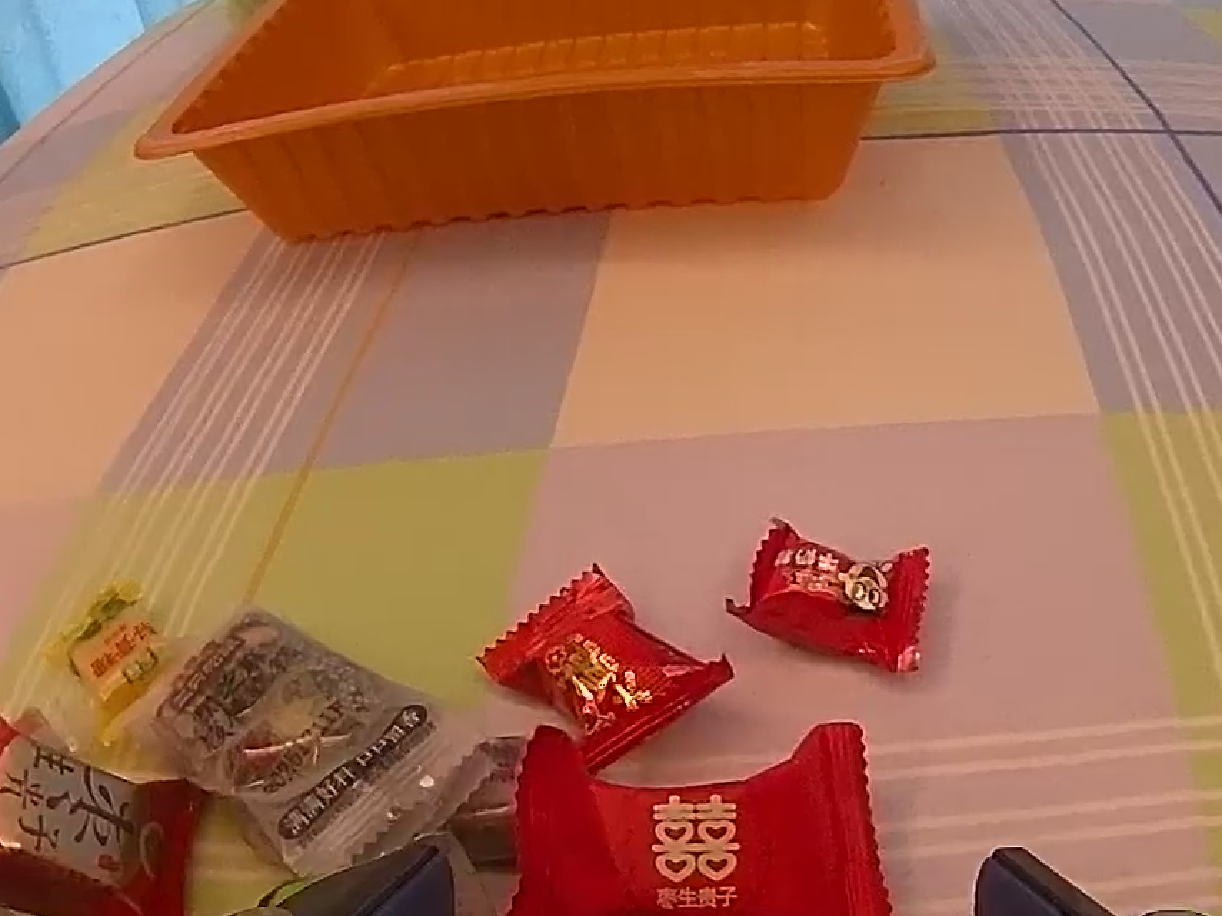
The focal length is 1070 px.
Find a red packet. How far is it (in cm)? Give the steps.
Pixel: (759, 875)
Opposite edges: (519, 866), (876, 849)
Size in pixels = sqrt((876 - 519)^2 + (866 - 849)^2) = 357 px
True size ≈ 6.1 cm
Depth = focal length * true size / size in pixels = 1070 * 6.1 / 357 = 18.3 cm
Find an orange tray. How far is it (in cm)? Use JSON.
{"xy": [433, 115], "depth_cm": 30.6}
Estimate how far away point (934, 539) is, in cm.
24.4
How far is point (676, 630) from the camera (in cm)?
23.4
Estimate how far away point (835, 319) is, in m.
0.303
